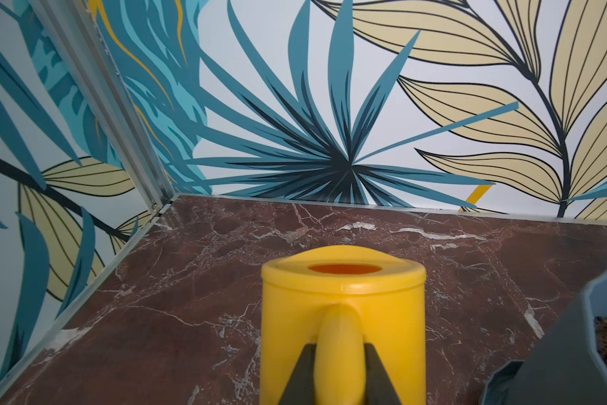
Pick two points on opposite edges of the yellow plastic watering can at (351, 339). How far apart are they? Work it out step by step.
Physical span ≈ 8.1 cm
Edges: (261, 339), (424, 339)
Span in pixels = 424 - 261 = 163 px
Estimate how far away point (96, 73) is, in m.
0.32
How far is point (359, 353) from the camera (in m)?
0.08
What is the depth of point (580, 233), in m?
0.42
